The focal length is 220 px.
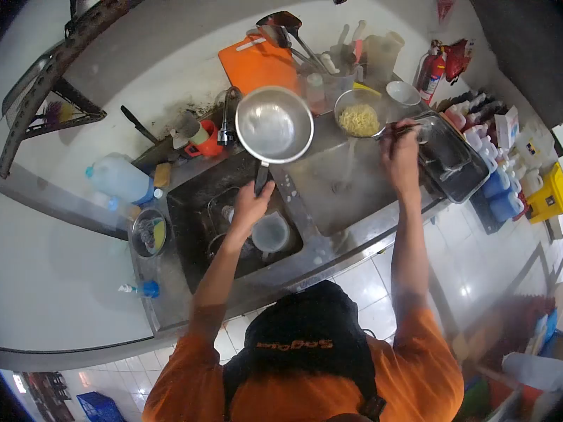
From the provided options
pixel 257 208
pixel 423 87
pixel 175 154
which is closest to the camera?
pixel 257 208

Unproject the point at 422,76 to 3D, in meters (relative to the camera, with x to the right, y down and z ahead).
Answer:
(0.894, -0.857, 0.965)

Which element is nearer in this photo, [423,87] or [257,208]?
[257,208]

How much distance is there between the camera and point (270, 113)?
552mm

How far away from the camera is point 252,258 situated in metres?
0.994

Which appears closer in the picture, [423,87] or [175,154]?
[175,154]

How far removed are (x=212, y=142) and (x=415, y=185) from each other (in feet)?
2.350

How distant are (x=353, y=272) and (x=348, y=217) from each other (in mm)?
792

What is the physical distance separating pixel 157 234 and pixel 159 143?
1.256 feet

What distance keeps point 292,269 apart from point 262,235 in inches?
7.65

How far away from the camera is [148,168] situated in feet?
2.764

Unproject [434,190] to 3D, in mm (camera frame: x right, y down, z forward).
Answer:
(538, -70, 624)

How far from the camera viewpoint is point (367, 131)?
0.497 metres

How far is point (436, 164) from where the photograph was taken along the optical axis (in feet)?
2.121

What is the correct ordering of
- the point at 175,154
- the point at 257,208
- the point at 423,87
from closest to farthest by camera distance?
the point at 257,208 < the point at 175,154 < the point at 423,87

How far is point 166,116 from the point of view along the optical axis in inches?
27.91

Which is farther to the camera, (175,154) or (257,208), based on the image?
(175,154)

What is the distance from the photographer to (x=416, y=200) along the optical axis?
344mm

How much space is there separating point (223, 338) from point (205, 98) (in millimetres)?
1659

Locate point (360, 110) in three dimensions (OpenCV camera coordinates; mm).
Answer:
(210, -268, 504)

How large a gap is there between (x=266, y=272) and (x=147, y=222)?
537 millimetres

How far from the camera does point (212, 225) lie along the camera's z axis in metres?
1.120

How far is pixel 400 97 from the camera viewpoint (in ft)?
2.415
